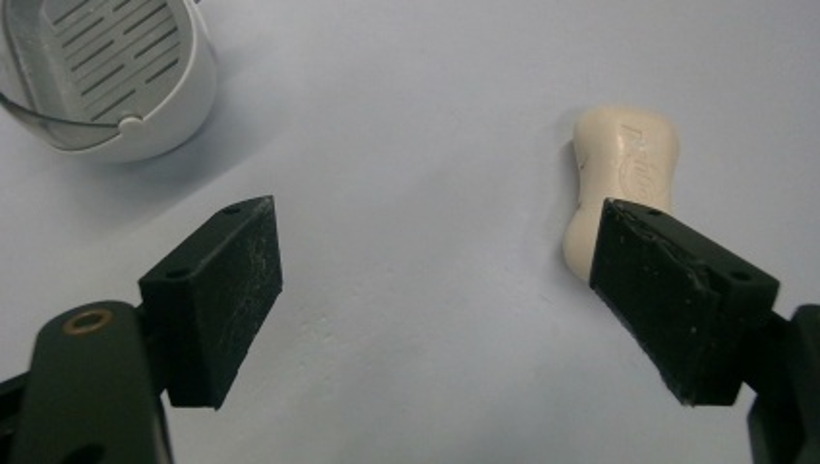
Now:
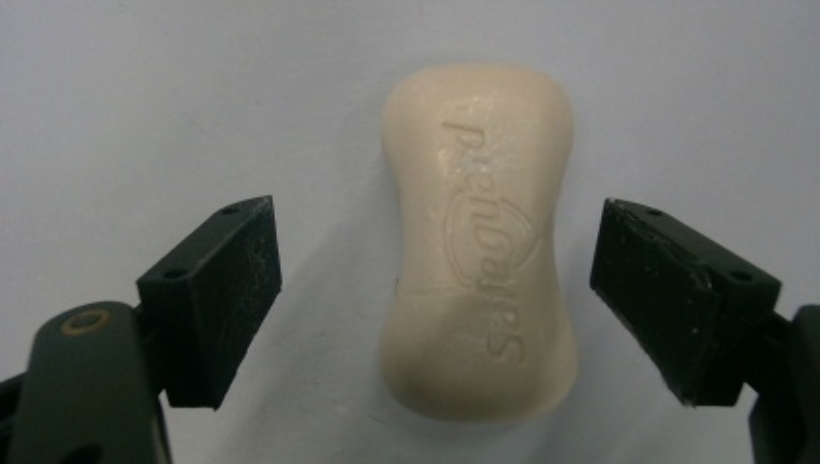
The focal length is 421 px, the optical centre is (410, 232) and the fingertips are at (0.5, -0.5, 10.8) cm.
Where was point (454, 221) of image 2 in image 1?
[626, 169]
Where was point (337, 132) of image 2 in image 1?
[535, 134]
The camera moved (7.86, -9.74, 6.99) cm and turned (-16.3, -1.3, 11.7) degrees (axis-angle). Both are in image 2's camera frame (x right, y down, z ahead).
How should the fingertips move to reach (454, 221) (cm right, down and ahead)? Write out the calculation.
Same point in image 1: (626, 169)
Lens distortion: small
With the camera's turn undone = (626, 169) rotated by (16.3, 1.3, -11.7) degrees = (630, -15)
Shift in y = -15 − 221 = -236 px
Pixels from centre = -15 − 232 = -247 px
Depth = (focal length × move down − pixels from centre × move ahead) / shift = (421 × (-9.74) − (-247) × 6.99) / (-236) = (-4100.54 − (-1726.53)) / (-236) = -2374.01 / (-236) = 10.1 cm
Right of the camera = (x − centre x) × depth / focal length = (454 − 410) × 10.1 / 421 = 1.1 cm
Down from the camera = (y − centre y) × depth / focal length = (221 − 232) × 10.1 / 421 = -0.3 cm
Offset = (right, down, depth) − fingertips = (1.1, -0.3, 10.1) − (0.5, -0.5, 10.8) = (0.6, 0.2, -0.7) cm
Would closing now pinch that exact spot? yes
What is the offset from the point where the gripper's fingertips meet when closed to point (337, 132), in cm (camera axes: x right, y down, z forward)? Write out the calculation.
Same point in image 1: (535, 134)
Lens distortion: small
With the camera's turn undone = (535, 134) rotated by (16.3, 1.3, -11.7) degrees = (523, -35)
Shift in x = 523 − 337 = 186 px
Pixels from centre = 523 − 410 = 113 px
Depth = (focal length × move right − pixels from centre × move ahead) / shift = (421 × 7.86 − 113 × 6.99) / 186 = (3309.06 − 789.87) / 186 = 2519.19 / 186 = 13.5 cm
Right of the camera = (x − centre x) × depth / focal length = (337 − 410) × 13.5 / 421 = -2.3 cm
Down from the camera = (y − centre y) × depth / focal length = (132 − 232) × 13.5 / 421 = -3.2 cm
Offset = (right, down, depth) − fingertips = (-2.3, -3.2, 13.5) − (0.5, -0.5, 10.8) = (-2.8, -2.7, 2.7) cm
Would closing now pinch that exact spot? no
